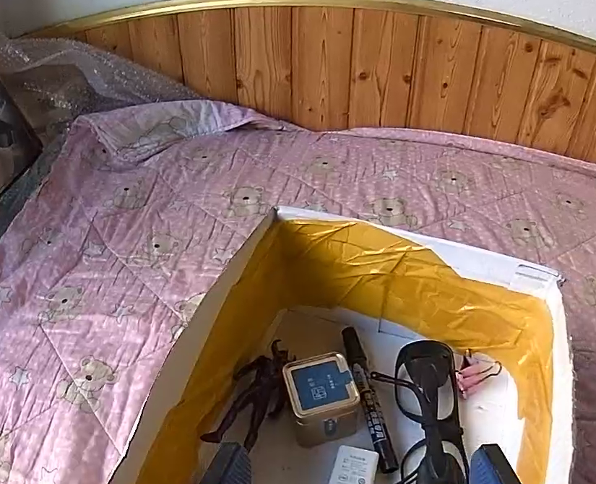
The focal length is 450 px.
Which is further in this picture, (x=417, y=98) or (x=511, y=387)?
(x=417, y=98)

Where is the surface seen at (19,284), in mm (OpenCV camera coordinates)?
(-333, 32, 454)

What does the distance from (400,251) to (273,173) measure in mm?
318

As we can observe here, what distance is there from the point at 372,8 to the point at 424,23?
0.250 ft

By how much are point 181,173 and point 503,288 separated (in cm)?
46.2

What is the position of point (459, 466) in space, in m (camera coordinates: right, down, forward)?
(0.112, 0.155, 0.266)

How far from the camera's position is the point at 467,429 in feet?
1.02

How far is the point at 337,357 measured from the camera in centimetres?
31.4

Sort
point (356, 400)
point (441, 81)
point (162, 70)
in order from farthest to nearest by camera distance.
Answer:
point (162, 70)
point (441, 81)
point (356, 400)

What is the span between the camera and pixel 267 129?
2.323ft

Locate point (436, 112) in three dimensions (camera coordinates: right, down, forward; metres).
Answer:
(0.208, -0.211, 0.656)

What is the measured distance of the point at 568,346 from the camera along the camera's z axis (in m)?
0.23

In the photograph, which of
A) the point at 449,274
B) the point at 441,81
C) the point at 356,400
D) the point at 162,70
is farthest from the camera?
the point at 162,70

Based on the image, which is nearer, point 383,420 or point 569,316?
point 383,420

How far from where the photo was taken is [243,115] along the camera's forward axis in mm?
694

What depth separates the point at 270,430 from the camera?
32.1 cm

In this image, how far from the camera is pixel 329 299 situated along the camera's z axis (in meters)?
0.39

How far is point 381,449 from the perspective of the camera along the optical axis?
294 mm

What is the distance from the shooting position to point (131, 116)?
0.64m

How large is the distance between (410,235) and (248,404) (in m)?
0.18

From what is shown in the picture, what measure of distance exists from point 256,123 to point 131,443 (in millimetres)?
583

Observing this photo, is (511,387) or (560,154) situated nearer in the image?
(511,387)

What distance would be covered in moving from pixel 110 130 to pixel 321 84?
0.32 meters
